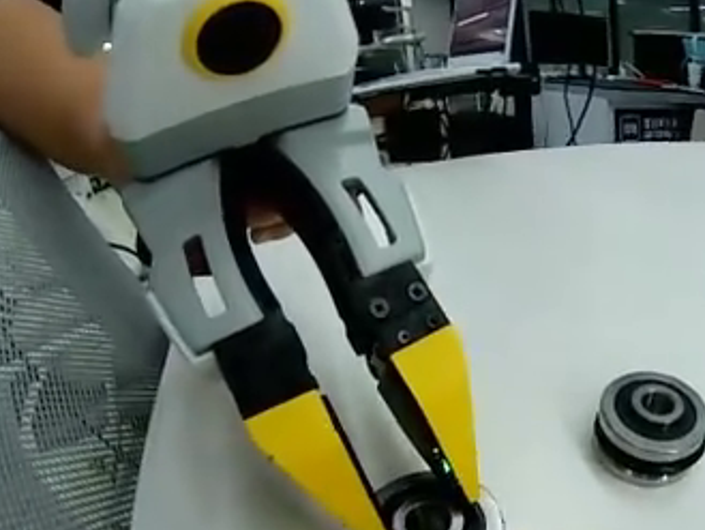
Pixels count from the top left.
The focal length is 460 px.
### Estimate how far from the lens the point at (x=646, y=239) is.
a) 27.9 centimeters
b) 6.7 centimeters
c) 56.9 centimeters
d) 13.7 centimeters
a

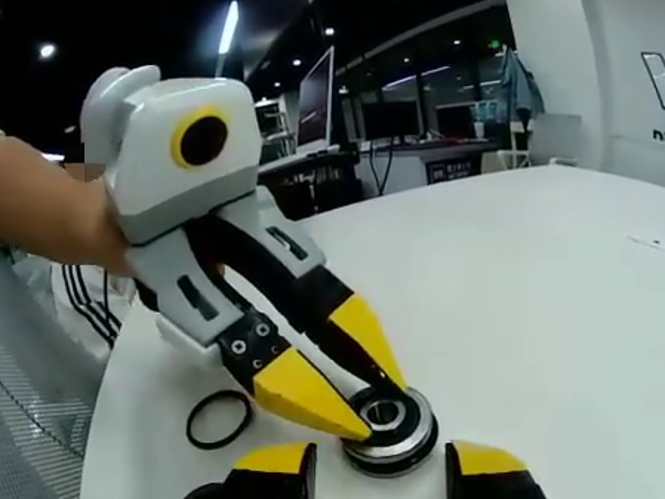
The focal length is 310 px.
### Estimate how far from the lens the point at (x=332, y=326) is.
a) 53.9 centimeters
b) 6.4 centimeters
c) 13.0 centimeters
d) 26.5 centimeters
c

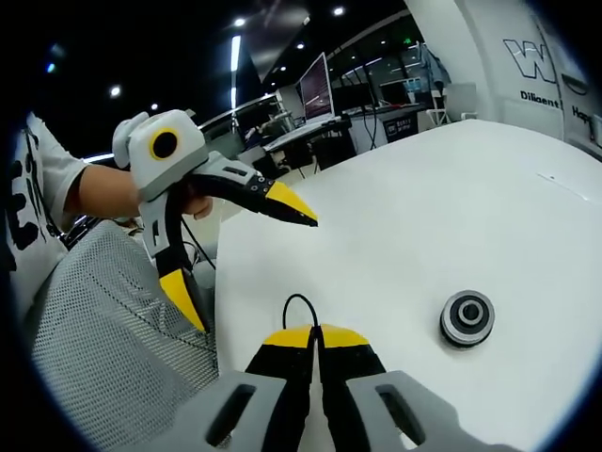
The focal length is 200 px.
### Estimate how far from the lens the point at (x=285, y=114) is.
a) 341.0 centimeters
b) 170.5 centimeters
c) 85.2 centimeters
a

